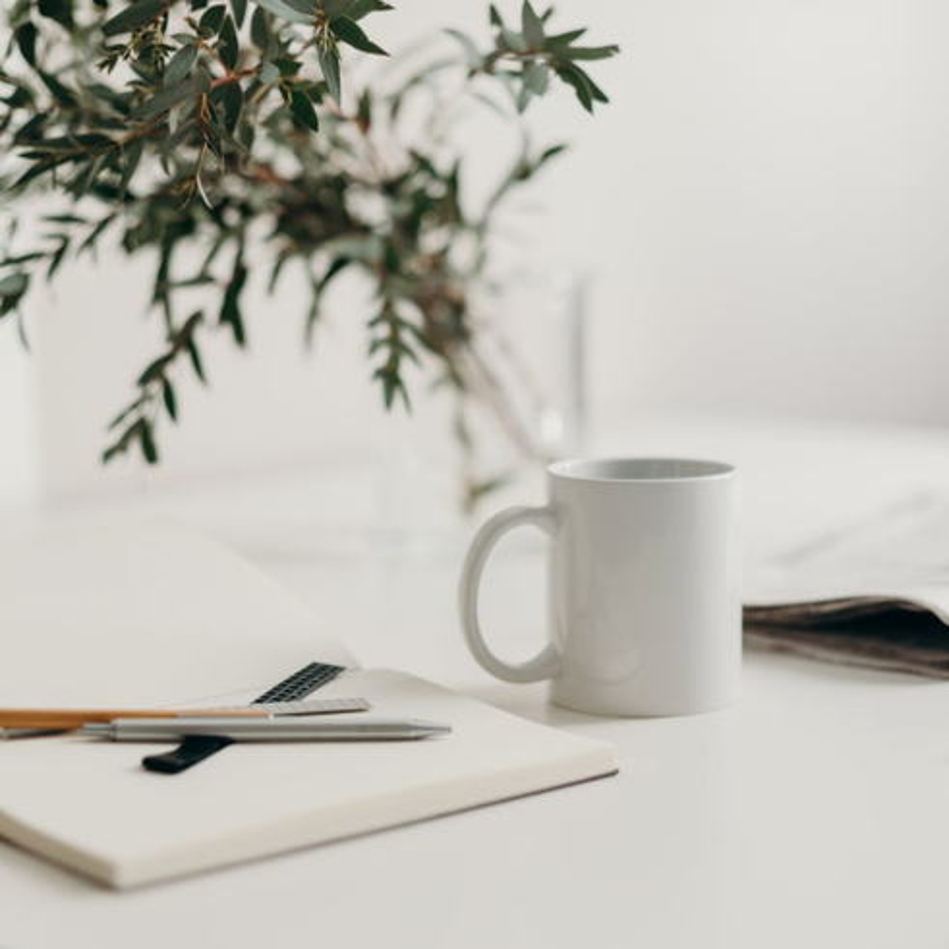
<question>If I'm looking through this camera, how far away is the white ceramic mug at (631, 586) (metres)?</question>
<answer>About 0.910 metres</answer>
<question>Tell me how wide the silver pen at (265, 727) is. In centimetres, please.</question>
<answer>About 0.7 centimetres</answer>
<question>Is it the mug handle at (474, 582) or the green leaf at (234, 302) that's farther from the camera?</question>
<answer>The green leaf</answer>
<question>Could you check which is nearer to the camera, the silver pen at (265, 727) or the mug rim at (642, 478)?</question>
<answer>The silver pen</answer>
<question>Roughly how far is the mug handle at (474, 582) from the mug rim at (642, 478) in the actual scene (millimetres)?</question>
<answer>About 101 millimetres</answer>
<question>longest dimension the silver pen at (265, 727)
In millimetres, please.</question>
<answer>About 136 millimetres</answer>
